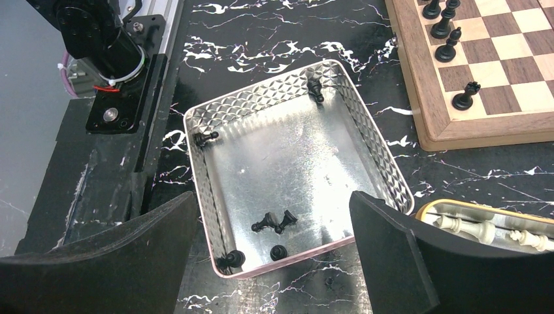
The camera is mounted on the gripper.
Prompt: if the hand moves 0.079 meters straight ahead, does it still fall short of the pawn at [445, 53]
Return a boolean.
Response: true

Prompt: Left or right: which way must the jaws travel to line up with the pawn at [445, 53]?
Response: The pawn at [445, 53]? right.

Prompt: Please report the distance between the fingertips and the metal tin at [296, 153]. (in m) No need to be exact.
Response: 0.16 meters, roughly.

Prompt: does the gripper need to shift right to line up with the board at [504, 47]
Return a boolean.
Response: true

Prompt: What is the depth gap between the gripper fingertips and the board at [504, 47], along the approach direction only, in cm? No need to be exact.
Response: Roughly 19 centimeters.

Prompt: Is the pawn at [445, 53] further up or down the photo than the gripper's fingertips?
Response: The pawn at [445, 53] is further up in the photo.

